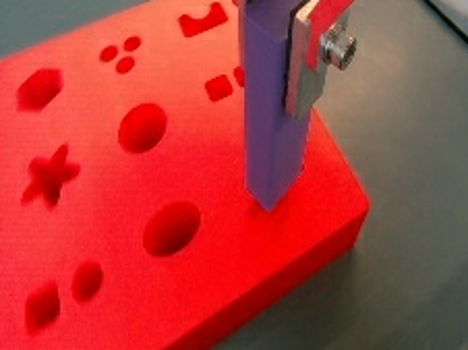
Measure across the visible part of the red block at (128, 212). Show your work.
True size: about 24.2 cm
Edge pixels: (22, 52), (215, 342)
Size in the image = sqrt((215 - 22)^2 + (342 - 52)^2) = 348 px
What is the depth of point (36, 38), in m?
0.36
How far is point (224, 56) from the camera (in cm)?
27.3
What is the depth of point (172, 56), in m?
0.27
